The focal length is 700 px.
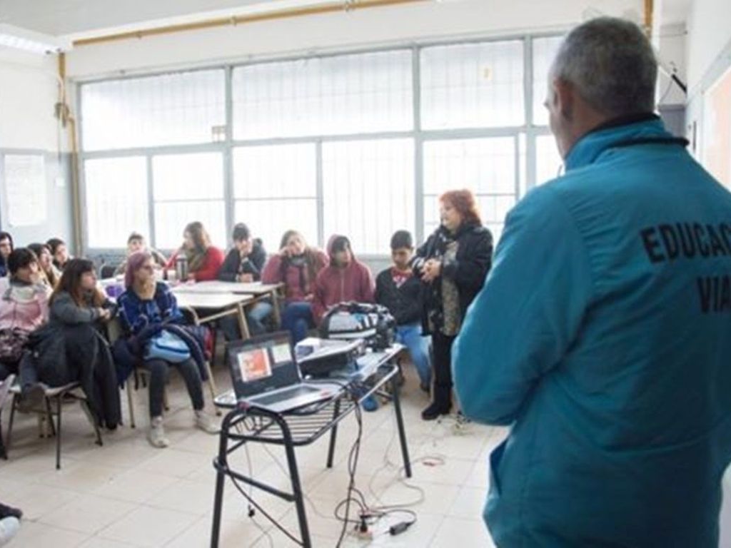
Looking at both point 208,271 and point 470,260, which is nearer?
point 470,260

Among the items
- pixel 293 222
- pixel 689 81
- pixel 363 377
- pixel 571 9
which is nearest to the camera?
pixel 363 377

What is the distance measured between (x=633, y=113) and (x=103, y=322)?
3.89m

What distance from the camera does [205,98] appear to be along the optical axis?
7.24 meters

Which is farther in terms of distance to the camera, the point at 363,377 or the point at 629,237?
the point at 363,377

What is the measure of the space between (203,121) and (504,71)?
10.3 feet

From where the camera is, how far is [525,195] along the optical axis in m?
1.04

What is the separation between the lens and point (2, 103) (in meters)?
6.93

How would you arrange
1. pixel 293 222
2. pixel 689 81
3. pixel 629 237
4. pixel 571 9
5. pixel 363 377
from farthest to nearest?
pixel 293 222 > pixel 571 9 > pixel 689 81 > pixel 363 377 > pixel 629 237

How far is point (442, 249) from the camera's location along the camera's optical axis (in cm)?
443

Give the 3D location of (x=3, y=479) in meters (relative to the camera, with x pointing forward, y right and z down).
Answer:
(3.50, -1.85, 1.06)

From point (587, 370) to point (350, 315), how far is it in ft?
8.02

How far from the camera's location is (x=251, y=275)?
619cm

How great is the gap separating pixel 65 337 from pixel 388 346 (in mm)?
1863

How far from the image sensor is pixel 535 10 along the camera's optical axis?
19.3ft

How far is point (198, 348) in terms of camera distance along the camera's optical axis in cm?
438

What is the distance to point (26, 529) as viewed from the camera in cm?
295

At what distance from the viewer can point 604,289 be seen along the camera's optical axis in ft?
3.09

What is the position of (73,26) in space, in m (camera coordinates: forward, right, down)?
(5.91, -2.52, -2.13)

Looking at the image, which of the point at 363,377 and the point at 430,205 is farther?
the point at 430,205

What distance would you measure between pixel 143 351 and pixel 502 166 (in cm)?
358

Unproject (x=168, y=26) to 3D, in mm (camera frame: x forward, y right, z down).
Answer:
(6886, -1974, -2473)

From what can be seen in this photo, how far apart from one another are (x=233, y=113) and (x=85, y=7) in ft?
5.79
